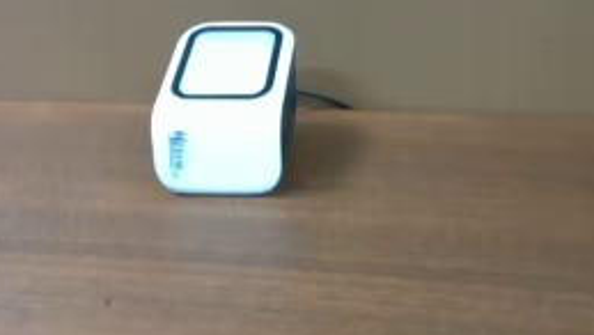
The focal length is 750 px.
Guess how far the spot at pixel <420, 97> is from the lens.
(A) 48.1 inches
(B) 24.6 inches
(C) 94.2 inches
Answer: B
what is distance of the spot at pixel <326, 145> to the camera
(A) 6.1 inches
(B) 23.1 inches
(C) 3.2 inches
(D) 11.9 inches
Answer: B
I'm wondering how far the spot at pixel <420, 97> is from the spot at pixel <535, 329>.
(A) 11.2 inches
(B) 19.6 inches
Answer: A
Work out whether the spot at pixel <283, 122> or the spot at pixel <63, 8> is the more distant one.
(A) the spot at pixel <283, 122>
(B) the spot at pixel <63, 8>
Answer: B
How far is the spot at pixel <49, 216> from where the picture was taken?
(A) 7.9 inches
(B) 20.5 inches
(C) 12.7 inches
Answer: B
Is the spot at pixel <535, 329> less than 8.4 inches out from the lens?
(A) No
(B) Yes
Answer: A
